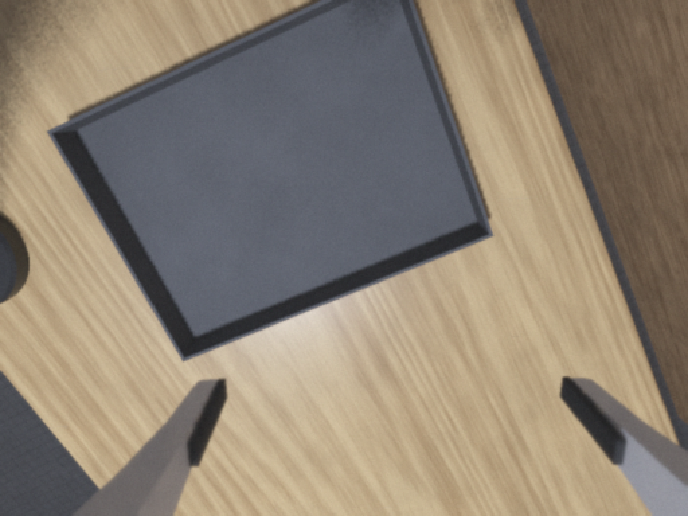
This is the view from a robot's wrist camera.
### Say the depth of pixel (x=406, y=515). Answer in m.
That's 0.485 m.

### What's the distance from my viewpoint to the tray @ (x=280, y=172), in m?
0.380 m from the camera.

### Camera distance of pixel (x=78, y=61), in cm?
About 35.7 cm from the camera.

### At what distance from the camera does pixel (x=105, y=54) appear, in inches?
Approximately 14.0 in.

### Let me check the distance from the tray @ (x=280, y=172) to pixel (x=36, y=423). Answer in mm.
They're about 1225 mm apart.

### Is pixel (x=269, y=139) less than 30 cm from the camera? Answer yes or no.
no

